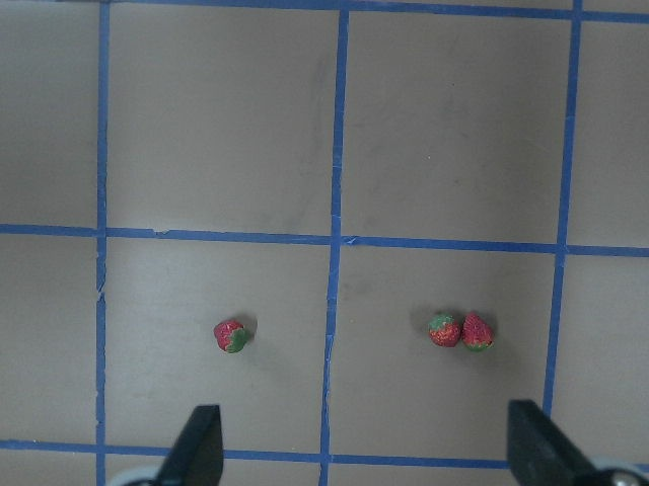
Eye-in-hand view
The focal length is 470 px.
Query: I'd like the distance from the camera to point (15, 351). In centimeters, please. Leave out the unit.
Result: 50.2
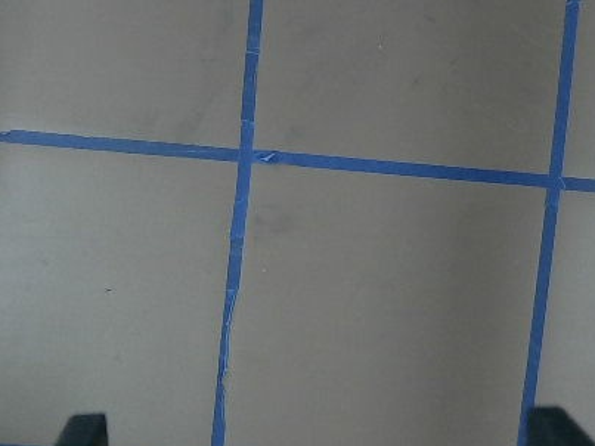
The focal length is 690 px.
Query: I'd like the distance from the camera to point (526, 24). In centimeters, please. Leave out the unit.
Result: 51.5
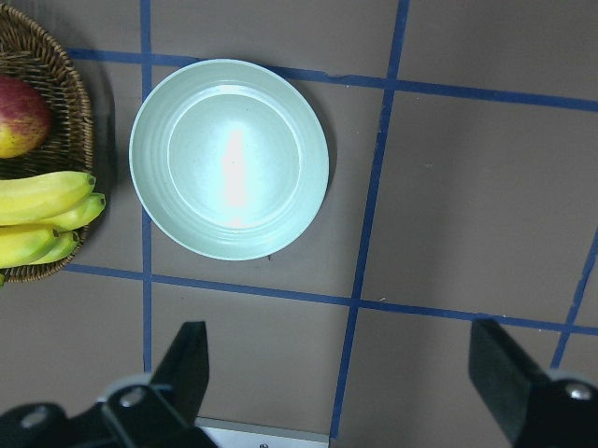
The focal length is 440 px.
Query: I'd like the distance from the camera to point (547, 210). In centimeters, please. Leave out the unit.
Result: 44.7
